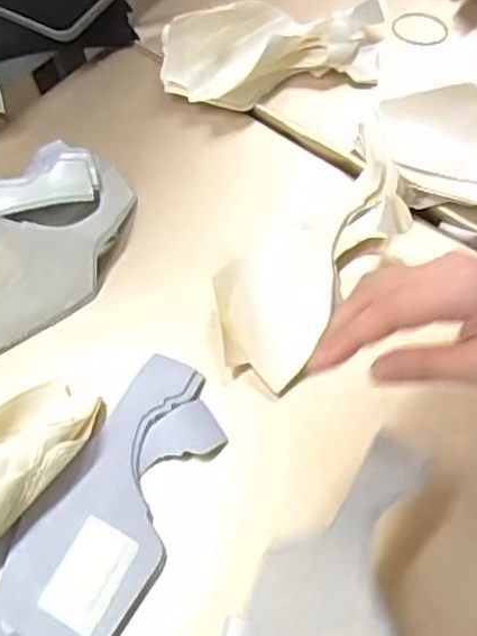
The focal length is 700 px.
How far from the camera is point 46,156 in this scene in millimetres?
546

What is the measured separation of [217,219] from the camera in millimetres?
555

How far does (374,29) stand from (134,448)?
40.4cm

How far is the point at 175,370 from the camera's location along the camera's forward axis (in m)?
0.480

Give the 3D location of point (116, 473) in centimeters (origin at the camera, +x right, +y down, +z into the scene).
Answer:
(-7.6, 9.6, 45.0)

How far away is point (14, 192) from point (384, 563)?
0.340 metres

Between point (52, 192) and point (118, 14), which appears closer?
point (52, 192)

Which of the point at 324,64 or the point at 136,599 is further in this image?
the point at 324,64

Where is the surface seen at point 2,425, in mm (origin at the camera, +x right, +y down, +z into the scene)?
(-149, 67, 455)

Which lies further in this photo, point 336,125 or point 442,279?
point 336,125

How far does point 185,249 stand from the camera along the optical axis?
1.788 feet

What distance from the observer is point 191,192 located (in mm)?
561

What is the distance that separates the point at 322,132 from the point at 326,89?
0.049 m

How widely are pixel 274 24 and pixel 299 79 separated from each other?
5.7cm

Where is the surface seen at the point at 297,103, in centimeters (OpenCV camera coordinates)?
(5.1, -18.5, 58.8)

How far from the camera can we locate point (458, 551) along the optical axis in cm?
42.8

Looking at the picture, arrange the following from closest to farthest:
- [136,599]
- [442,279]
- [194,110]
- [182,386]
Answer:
[442,279] → [136,599] → [182,386] → [194,110]

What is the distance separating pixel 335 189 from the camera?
1.793ft

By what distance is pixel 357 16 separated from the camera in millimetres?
567

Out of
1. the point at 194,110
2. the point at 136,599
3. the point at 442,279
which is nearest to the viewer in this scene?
the point at 442,279

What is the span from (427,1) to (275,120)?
20.2 cm

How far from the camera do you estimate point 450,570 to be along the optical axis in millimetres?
423

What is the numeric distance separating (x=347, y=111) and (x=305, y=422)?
264mm
